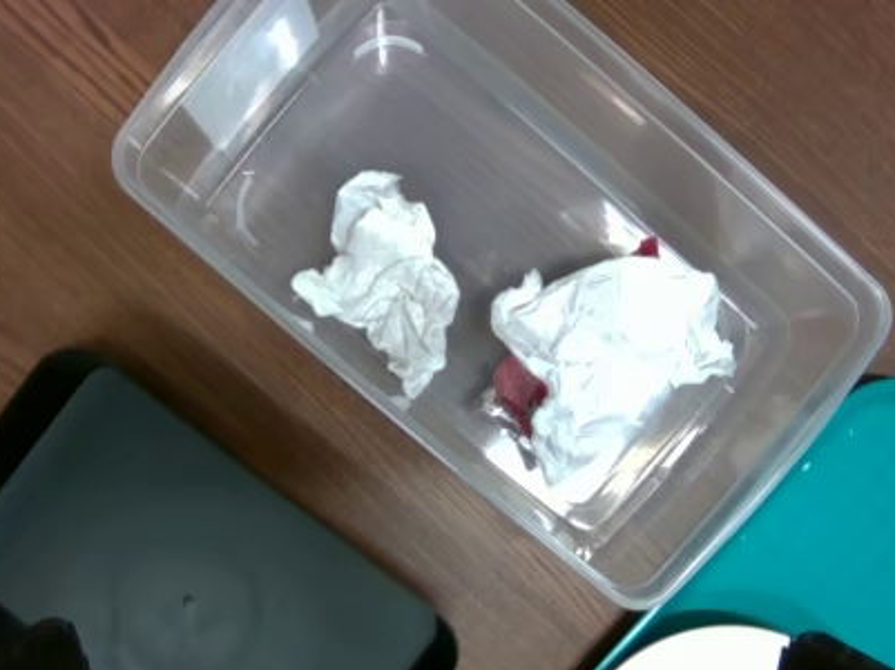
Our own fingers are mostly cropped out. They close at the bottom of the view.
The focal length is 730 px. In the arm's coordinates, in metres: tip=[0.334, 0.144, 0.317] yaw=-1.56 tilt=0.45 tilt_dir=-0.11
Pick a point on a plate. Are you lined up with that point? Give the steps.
Plate: pixel (724, 657)
Going straight down, the gripper lands at: (401, 456)
Offset right in the image: about 0.187 m
Offset up in the image: about -0.115 m
Image right, in the arm's axes = (cos(yaw), sin(yaw)) = (cos(-1.56), sin(-1.56)) = (0.011, -1.000)
Image up, in the arm's axes = (-sin(yaw), cos(yaw)) = (1.000, 0.011)
Move = offset right * image right + offset up * image up = 0.187 * (0.011, -1.000) + (-0.115) * (1.000, 0.011) = (-0.113, -0.188) m
Target = tip + move = (0.334, 0.144) + (-0.113, -0.188) = (0.221, -0.044) m
Distance to move = sqrt((-0.113)^2 + (-0.188)^2) = 0.219 m
Lined up (within 0.02 m)? 0.219 >= 0.02, so no
